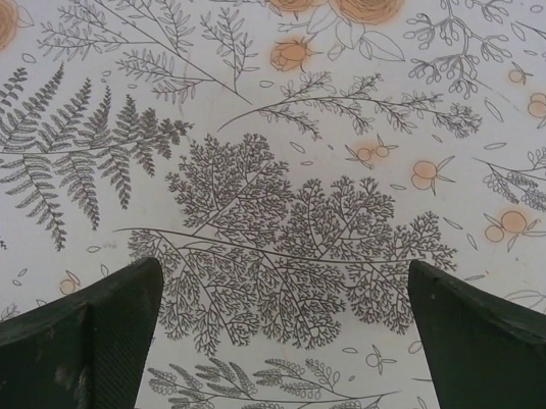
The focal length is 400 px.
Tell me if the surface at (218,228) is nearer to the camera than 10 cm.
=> nope
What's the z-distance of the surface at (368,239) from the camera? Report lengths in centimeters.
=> 19.0 cm
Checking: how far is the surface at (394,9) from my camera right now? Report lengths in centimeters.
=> 21.7 cm
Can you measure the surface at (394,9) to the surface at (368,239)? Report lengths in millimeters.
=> 127 mm
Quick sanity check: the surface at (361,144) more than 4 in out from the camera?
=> yep
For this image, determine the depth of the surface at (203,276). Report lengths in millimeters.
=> 191 mm
